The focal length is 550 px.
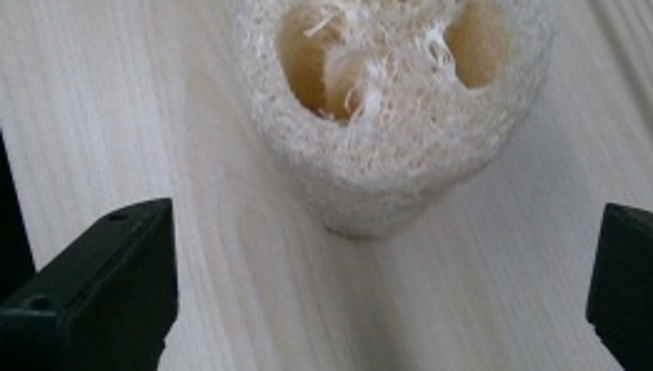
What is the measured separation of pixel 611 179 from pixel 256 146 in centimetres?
11.8

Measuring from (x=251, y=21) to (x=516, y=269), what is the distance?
0.117 m

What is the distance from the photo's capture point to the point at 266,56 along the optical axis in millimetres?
104

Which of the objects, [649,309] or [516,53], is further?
[516,53]

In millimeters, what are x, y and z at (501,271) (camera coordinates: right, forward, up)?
(56, 173, -28)

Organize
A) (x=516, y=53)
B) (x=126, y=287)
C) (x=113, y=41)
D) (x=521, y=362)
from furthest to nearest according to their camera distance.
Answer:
1. (x=113, y=41)
2. (x=521, y=362)
3. (x=516, y=53)
4. (x=126, y=287)

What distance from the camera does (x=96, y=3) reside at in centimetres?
19.5

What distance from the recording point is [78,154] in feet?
0.608

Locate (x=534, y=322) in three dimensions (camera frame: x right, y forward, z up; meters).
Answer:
(0.065, 0.170, -0.043)

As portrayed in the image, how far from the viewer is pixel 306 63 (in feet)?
0.360

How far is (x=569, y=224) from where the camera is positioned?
0.175 metres

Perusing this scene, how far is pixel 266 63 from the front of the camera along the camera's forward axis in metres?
0.104

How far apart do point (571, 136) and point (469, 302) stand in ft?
0.213

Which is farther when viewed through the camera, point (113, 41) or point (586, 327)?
point (113, 41)

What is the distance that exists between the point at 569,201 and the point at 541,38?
88mm

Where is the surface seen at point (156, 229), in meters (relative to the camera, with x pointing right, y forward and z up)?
(-0.028, 0.088, -0.007)

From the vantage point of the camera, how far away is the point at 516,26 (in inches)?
4.04

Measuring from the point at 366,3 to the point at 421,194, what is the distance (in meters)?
0.039

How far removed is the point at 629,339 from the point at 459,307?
0.281 ft

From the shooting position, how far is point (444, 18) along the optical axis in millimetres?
105

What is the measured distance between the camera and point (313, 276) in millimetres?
175

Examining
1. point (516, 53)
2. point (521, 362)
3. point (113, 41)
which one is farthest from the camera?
point (113, 41)
